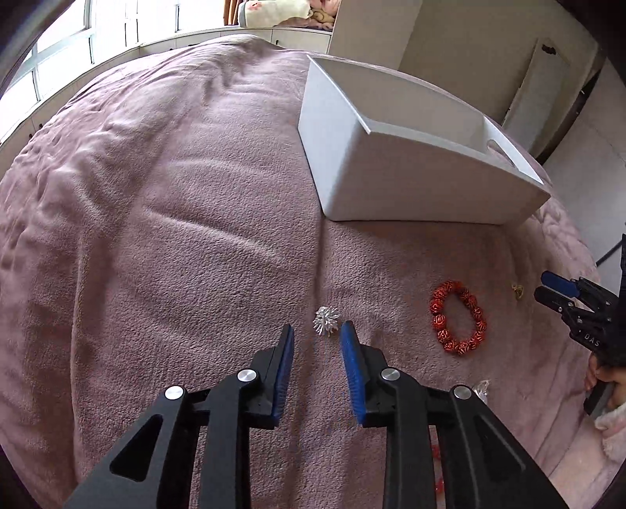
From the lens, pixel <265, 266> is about 163 mm away.
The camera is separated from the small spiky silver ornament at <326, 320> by 161 mm.
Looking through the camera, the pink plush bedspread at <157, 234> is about 154 mm away.
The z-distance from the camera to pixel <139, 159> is 183 mm.
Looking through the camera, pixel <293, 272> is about 169 mm away.
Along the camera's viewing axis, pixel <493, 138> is 254 mm out.
